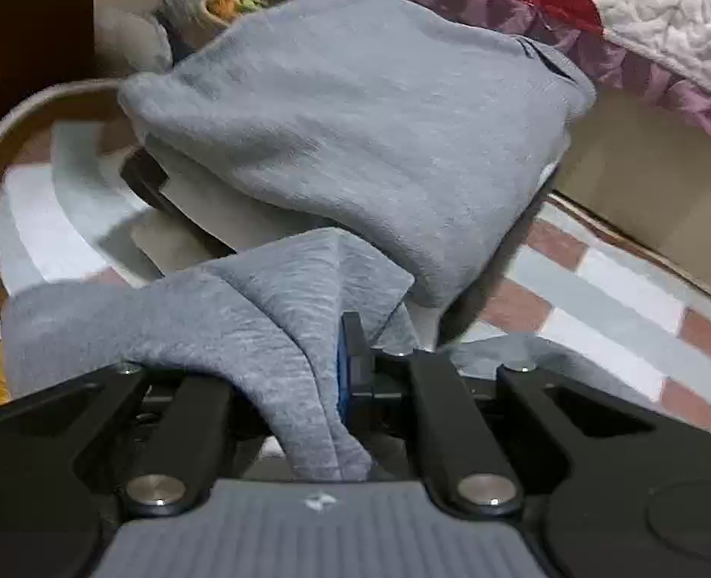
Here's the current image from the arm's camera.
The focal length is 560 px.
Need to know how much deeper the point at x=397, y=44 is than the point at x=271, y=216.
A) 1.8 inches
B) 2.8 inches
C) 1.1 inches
B
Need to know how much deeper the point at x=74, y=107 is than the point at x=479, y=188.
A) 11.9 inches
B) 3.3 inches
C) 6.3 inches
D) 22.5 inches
C
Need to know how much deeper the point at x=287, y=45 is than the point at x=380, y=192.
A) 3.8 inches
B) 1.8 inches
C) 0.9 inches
A
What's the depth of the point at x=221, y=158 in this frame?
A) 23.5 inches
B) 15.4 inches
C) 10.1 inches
B
